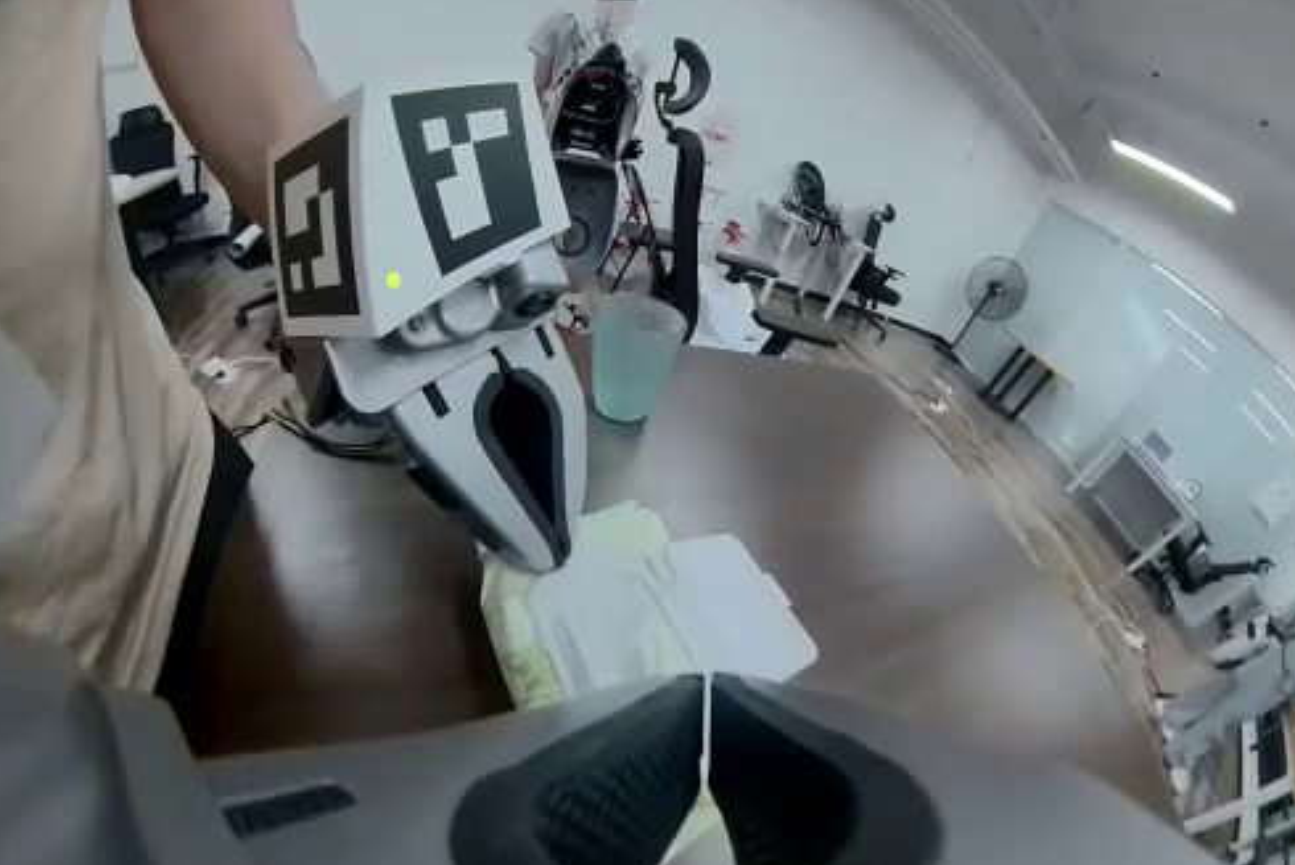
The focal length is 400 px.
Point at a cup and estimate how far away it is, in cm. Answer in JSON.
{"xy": [635, 334], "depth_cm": 30.9}
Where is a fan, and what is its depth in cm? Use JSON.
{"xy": [995, 284], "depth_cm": 405.2}
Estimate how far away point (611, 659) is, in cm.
16.2
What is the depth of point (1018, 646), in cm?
33.3
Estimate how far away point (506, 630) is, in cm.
16.5
